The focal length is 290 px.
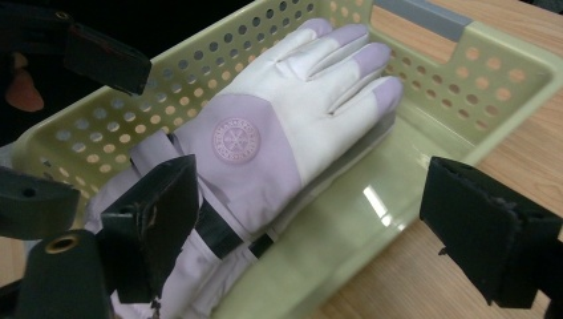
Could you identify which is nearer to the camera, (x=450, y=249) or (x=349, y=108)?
(x=450, y=249)

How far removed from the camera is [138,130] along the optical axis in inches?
9.49

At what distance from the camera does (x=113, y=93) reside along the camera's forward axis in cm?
21.0

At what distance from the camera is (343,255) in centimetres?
20.2

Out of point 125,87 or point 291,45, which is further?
point 291,45

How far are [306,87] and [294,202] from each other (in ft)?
0.264

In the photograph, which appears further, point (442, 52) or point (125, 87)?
point (442, 52)

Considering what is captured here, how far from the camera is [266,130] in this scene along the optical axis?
18.7 cm

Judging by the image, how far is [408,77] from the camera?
24.6cm

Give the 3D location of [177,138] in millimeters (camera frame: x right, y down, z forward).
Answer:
(-69, -13, 192)

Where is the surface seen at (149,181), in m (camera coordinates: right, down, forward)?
(-0.031, 0.005, 0.068)

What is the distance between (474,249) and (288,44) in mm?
191

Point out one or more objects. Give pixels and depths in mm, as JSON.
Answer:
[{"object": "basket floor", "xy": [345, 226], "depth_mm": 212}, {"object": "glove", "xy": [266, 133], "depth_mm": 186}]

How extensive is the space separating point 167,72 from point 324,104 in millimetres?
127

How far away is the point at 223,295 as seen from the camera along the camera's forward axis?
0.194m

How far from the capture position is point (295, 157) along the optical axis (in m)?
0.179

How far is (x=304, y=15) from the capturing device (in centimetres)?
27.1
